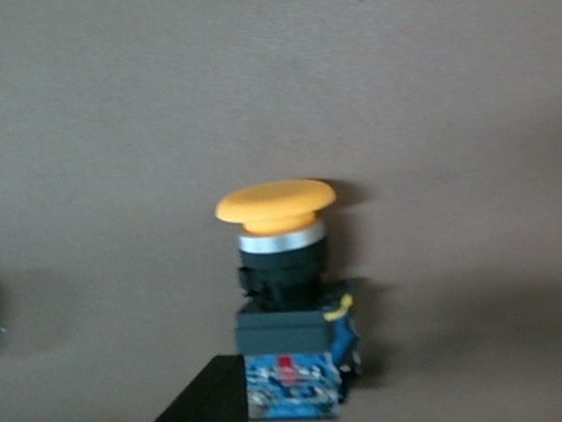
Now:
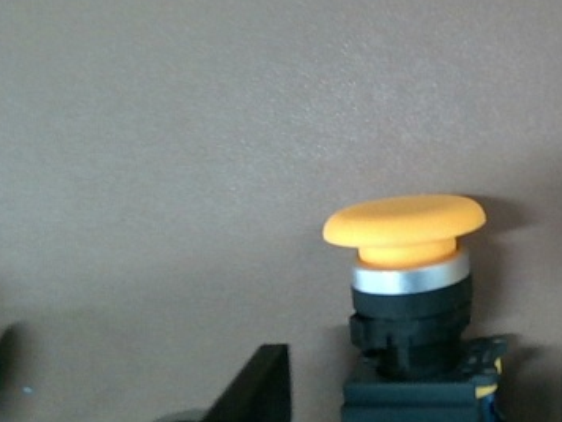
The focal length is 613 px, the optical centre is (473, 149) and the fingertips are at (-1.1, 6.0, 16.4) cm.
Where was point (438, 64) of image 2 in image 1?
[303, 82]
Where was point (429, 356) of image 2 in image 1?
[294, 294]
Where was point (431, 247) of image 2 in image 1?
[293, 220]
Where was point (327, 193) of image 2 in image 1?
[227, 178]
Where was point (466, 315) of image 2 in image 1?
[321, 265]
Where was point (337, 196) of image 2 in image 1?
[234, 180]
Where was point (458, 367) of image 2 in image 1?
[318, 301]
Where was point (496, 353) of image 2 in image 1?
[346, 290]
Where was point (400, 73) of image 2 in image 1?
[276, 90]
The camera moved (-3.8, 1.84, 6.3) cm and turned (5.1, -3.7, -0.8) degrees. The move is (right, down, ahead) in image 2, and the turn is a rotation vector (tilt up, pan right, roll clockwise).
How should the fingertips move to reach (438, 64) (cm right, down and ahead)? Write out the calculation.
In image 1: (303, 82)
Lens distortion: small
With the camera's turn undone = (303, 82) rotated by (-5.1, 3.7, 0.8) degrees = (346, 135)
Parallax in x = 346 - 438 = -92 px
Pixels from centre = 346 - 473 = -127 px
Depth = (focal length * move right - pixels from centre * move ahead) / parallax = (613 * (-3.8) - (-127) * 6.3) / (-92) = (-2329.4 - (-800.1)) / (-92) = -1529.3 / (-92) = 16.6 cm
Right of the camera = (x - centre x) * depth / focal length = (438 - 473) * 16.6 / 613 = -0.9 cm
Down from the camera = (y - centre y) * depth / focal length = (64 - 149) * 16.6 / 613 = -2.3 cm
Offset = (right, down, depth) - fingertips = (-0.9, -2.3, 16.6) - (-1.1, 6.0, 16.4) = (0.2, -8.3, 0.2) cm
Is that point where the fingertips would close? no
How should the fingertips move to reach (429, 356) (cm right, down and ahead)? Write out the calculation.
In image 1: (294, 294)
Lens distortion: small
With the camera's turn undone = (294, 294) rotated by (-5.1, 3.7, 0.8) degrees = (330, 348)
Parallax in x = 330 - 429 = -99 px
Pixels from centre = 330 - 473 = -143 px
Depth = (focal length * move right - pixels from centre * move ahead) / parallax = (613 * (-3.8) - (-143) * 6.3) / (-99) = (-2329.4 - (-900.9)) / (-99) = -1428.5 / (-99) = 14.4 cm
Right of the camera = (x - centre x) * depth / focal length = (429 - 473) * 14.4 / 613 = -1.0 cm
Down from the camera = (y - centre y) * depth / focal length = (356 - 149) * 14.4 / 613 = 4.9 cm
Offset = (right, down, depth) - fingertips = (-1.0, 4.9, 14.4) - (-1.1, 6.0, 16.4) = (0.1, -1.1, -2.0) cm
Is that point where the fingertips would close? maybe
